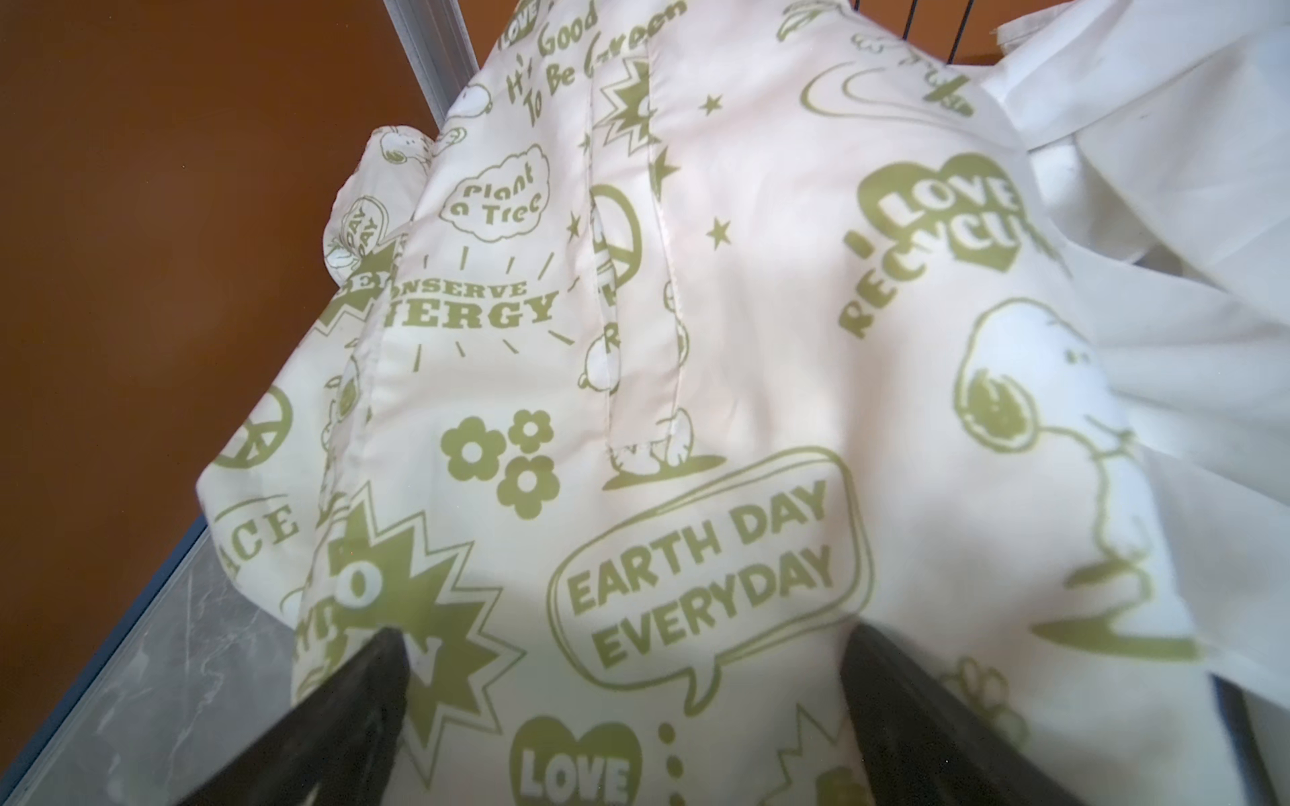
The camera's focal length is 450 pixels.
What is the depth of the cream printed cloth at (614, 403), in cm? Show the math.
Physical size ≈ 22.5 cm
Edge pixels: (259, 403), (1115, 403)
Size in pixels = 1115 - 259 = 856 px
Depth = focal length · physical size / size in pixels = 450 · 22.5 / 856 = 11.8 cm
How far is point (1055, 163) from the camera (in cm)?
16.6
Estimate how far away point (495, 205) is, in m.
0.18
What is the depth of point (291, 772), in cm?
6.1
